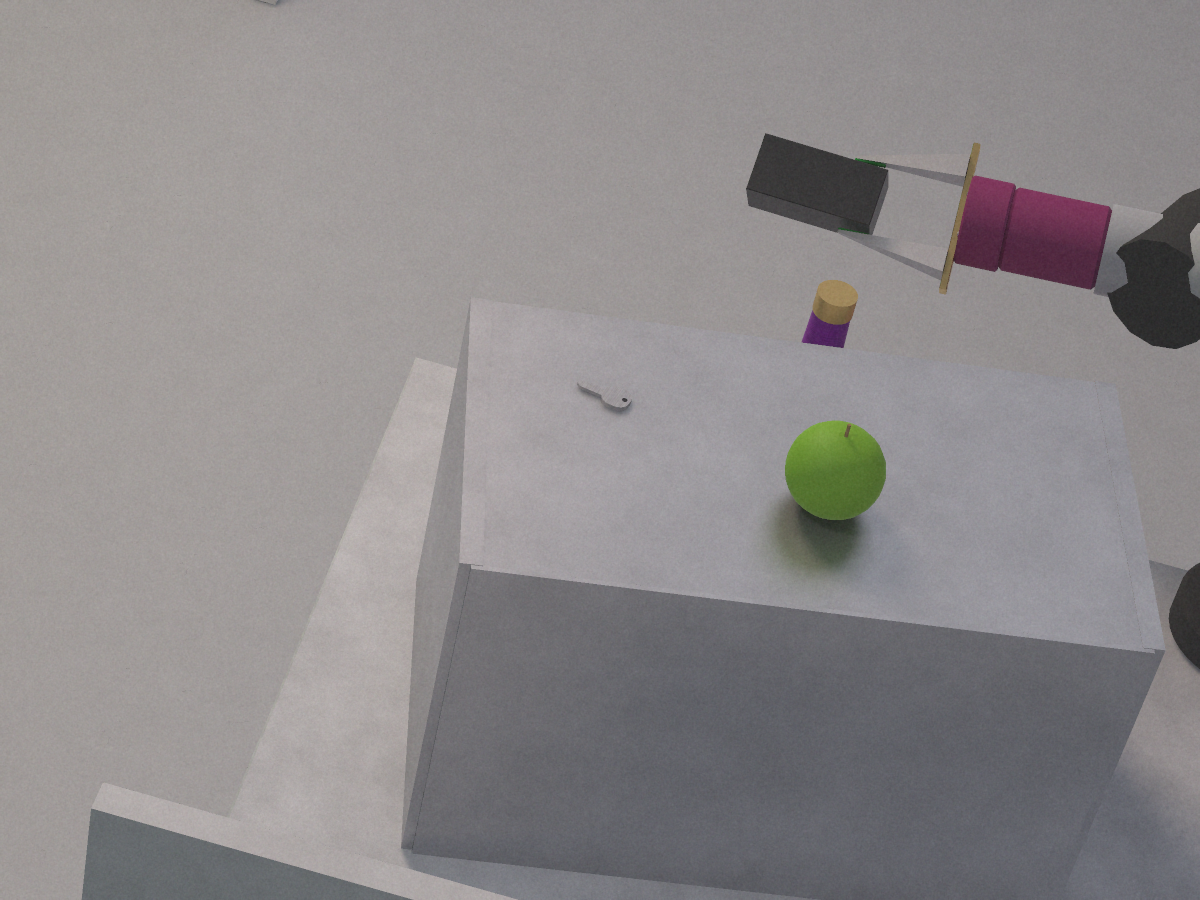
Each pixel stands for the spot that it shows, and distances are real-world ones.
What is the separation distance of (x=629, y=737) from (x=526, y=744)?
0.230ft

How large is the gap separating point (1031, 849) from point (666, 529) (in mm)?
367

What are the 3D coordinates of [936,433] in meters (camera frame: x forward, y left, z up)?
(2.211, -0.235, 0.012)

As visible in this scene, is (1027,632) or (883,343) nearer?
(1027,632)

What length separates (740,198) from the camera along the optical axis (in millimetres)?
4211

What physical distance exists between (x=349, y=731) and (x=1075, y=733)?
526mm

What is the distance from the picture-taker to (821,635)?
207.2 centimetres

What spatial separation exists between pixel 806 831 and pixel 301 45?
230.8 cm

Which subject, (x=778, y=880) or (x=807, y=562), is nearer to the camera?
(x=807, y=562)

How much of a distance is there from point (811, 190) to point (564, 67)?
6.071 feet

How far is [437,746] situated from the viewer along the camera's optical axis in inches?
84.38

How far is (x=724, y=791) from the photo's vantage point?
85.62 inches

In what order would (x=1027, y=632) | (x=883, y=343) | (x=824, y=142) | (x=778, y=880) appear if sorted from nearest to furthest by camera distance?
(x=1027, y=632), (x=778, y=880), (x=883, y=343), (x=824, y=142)

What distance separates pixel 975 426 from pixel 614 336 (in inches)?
10.29

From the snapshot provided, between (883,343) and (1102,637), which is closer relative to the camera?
(1102,637)

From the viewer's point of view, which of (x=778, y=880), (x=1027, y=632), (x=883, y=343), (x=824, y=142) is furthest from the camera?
(x=824, y=142)

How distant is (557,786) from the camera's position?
7.122ft

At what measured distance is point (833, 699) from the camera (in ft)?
6.933

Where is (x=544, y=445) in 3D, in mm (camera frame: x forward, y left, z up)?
(2130, 37, 3)

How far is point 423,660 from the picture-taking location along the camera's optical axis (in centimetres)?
223.5

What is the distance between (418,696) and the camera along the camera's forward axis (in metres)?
2.238

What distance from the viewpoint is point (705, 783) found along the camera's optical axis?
216.9 cm

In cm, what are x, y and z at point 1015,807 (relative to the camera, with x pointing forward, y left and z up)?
(218.7, -28.7, -24.7)
